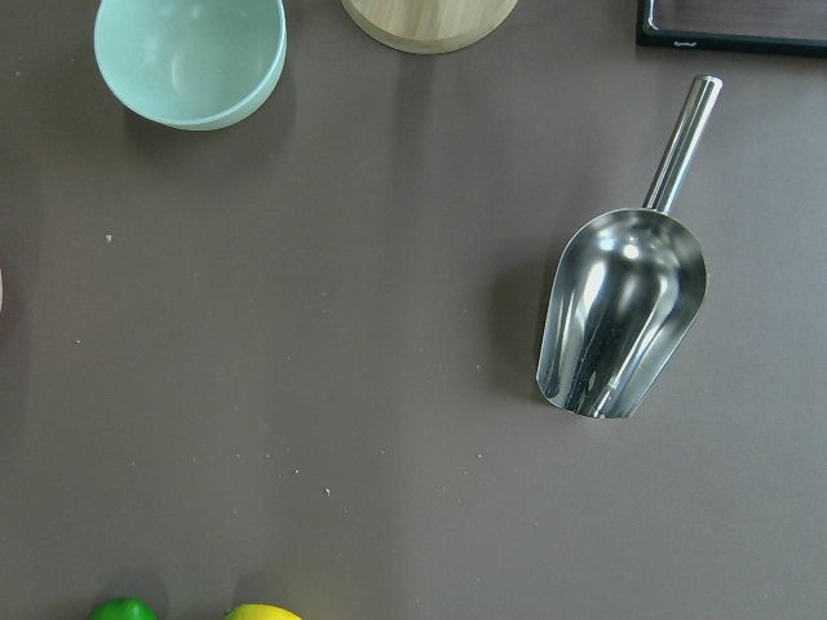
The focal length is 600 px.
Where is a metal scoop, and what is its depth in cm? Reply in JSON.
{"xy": [620, 317], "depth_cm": 41.2}
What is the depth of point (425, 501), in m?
0.43
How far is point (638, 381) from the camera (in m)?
0.41
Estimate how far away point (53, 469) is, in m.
0.45
